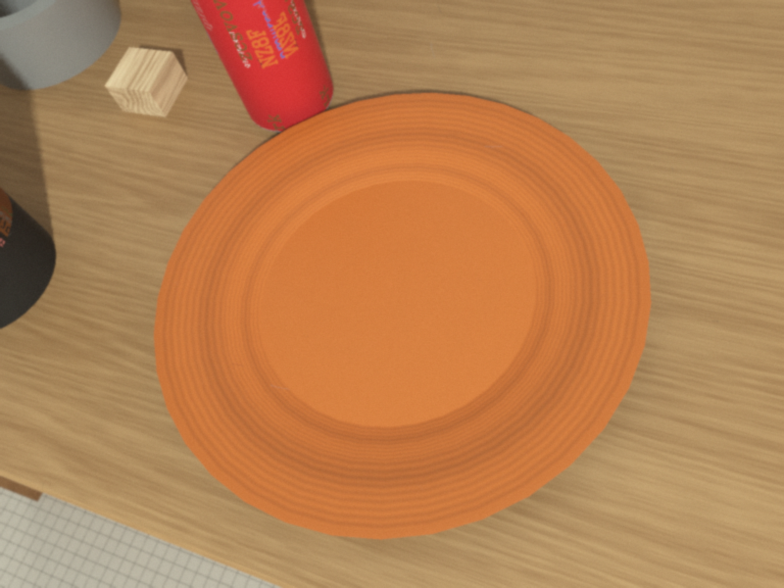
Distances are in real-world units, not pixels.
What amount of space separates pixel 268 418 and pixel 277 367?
0.092 feet

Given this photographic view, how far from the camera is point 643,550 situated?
0.290 meters

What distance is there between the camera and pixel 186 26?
0.494 metres

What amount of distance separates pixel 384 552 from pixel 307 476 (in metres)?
0.045

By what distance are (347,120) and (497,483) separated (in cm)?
21.5

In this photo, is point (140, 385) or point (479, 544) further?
point (140, 385)

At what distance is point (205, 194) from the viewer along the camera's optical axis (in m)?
0.420

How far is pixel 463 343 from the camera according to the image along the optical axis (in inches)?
13.46

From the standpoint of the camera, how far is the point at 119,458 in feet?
1.152

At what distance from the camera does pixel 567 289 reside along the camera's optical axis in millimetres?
339

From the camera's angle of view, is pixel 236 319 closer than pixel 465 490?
No

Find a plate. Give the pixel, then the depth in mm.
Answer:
[402, 316], 355 mm

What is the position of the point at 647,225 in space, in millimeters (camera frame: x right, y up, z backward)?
(123, 33, -358)

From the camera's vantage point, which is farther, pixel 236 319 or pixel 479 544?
pixel 236 319

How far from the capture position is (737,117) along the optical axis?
378 millimetres

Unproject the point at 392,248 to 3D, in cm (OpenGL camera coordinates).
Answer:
(0.0, 2.3, -37.4)

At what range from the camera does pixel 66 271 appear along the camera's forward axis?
1.351 feet

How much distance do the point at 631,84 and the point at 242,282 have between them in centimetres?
23.3
